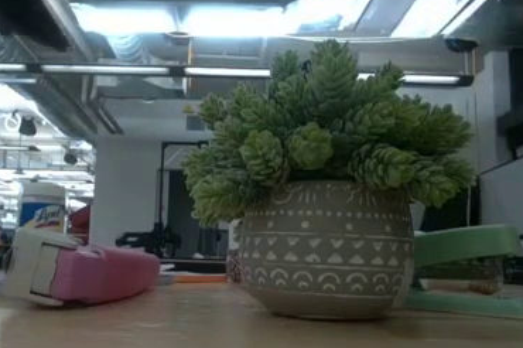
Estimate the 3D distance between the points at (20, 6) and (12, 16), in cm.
1.5
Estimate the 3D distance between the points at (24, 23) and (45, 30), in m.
0.02
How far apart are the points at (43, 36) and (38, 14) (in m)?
0.02
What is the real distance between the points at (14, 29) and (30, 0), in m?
0.04
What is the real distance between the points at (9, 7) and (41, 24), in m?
0.03
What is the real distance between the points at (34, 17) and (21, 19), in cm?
1.2
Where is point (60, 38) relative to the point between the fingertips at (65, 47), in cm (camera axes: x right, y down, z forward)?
-0.3, -0.6, -0.8
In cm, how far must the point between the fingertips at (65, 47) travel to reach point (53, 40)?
1.5
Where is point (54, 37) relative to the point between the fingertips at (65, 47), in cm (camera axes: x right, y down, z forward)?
-0.8, -0.6, -1.1
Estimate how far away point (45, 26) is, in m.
0.47
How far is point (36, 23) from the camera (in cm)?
46.2
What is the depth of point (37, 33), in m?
0.47
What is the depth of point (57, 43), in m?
0.47
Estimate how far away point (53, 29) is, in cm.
47.0
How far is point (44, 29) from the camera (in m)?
0.47
